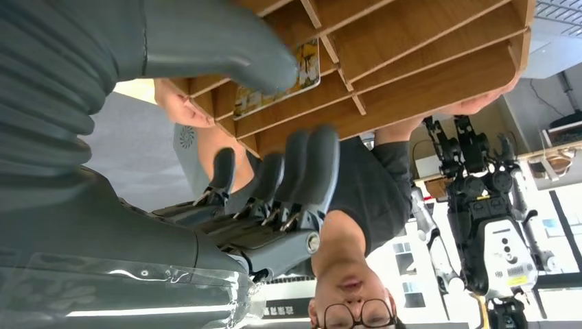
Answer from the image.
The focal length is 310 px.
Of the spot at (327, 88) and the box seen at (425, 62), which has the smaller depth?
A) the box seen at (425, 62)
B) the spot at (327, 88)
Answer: A)
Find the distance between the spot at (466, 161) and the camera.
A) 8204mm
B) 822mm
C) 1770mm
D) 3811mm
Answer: C)
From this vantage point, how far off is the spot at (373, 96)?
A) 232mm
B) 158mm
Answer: A)
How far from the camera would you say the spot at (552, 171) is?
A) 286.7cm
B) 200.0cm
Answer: B)
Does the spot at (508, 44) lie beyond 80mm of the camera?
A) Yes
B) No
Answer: A)
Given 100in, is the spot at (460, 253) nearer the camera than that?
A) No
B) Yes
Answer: B)
